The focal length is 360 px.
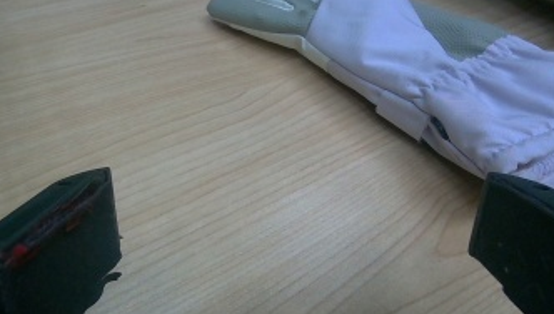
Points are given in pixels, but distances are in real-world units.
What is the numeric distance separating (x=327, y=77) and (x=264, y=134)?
2.62 inches

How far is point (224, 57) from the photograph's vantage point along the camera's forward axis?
24.1 cm

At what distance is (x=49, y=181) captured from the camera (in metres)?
0.16

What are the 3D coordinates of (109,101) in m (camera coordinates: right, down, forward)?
(-0.096, -0.032, 0.203)

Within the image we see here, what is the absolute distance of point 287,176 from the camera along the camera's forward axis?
16.6 cm

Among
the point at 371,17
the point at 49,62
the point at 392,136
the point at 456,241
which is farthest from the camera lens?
the point at 49,62

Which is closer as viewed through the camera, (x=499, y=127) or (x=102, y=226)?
(x=102, y=226)

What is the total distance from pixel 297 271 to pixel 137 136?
0.11 meters

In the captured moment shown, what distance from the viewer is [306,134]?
0.19 m

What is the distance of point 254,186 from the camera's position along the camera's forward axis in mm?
160

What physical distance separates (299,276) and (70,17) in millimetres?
274

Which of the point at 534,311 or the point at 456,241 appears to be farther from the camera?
the point at 456,241

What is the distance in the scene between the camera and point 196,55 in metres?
0.24

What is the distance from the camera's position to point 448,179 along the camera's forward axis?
168 millimetres

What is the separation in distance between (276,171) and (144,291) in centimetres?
7.6

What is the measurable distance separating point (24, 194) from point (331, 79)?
6.83 inches

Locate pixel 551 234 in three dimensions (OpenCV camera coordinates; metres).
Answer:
(0.050, 0.014, 0.068)

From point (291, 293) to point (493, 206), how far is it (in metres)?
0.07

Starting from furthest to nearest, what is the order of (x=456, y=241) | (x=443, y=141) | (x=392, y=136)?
(x=392, y=136) > (x=443, y=141) > (x=456, y=241)

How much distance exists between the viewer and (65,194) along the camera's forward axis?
2.74 inches

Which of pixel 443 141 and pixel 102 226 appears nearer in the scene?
pixel 102 226

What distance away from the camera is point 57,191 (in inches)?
2.80

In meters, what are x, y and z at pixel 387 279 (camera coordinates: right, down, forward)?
(0.040, 0.044, 0.131)
